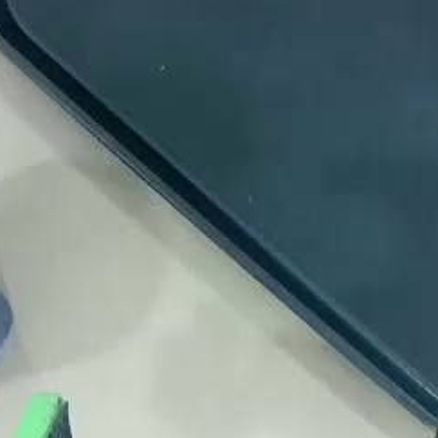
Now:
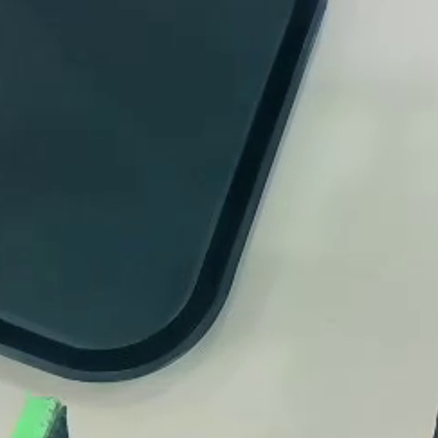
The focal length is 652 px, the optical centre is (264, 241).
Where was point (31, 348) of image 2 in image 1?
[394, 383]
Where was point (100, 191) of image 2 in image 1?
out of view
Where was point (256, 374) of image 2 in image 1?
out of view
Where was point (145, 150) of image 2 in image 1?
out of view
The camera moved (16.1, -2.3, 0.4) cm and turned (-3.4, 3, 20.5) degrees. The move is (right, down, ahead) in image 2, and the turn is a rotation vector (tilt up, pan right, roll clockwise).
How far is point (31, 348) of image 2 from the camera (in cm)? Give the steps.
Match in image 1: (394, 383)
Lens distortion: too large to triangulate
Depth by eye ≈ 27.5 cm
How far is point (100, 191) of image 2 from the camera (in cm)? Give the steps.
Match in image 1: out of view, so can't triangulate
Depth by eye ≈ 29.1 cm
